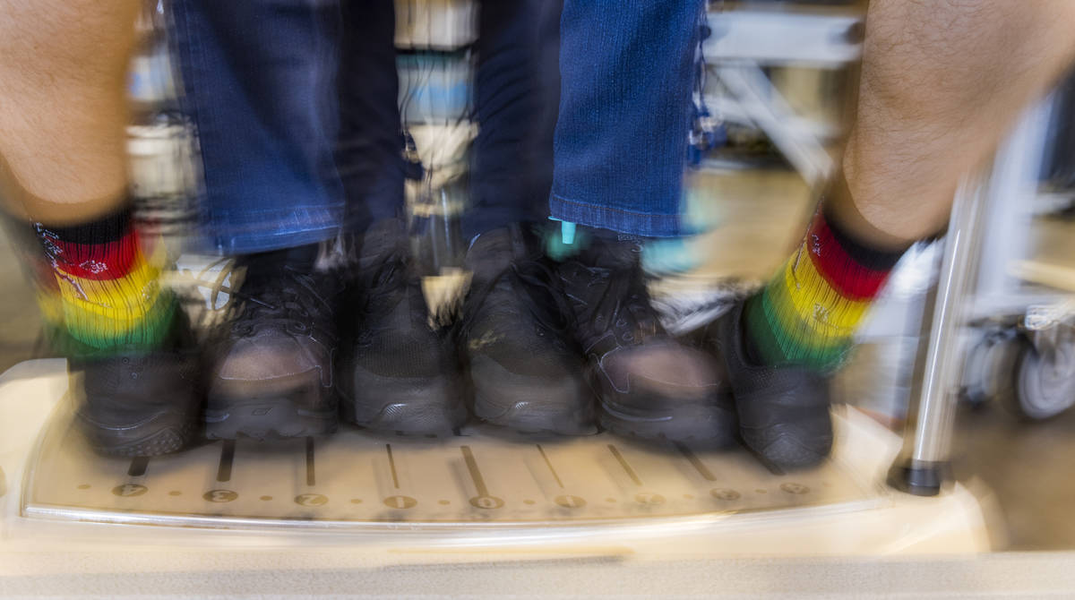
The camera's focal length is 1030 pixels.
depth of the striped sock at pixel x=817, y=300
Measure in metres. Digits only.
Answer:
0.842
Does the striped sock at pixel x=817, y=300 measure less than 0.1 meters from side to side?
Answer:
yes
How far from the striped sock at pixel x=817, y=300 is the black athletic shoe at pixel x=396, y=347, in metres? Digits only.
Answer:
0.348
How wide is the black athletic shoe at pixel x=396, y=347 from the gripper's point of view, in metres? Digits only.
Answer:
0.089
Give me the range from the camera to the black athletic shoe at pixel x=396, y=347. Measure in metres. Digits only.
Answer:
0.851
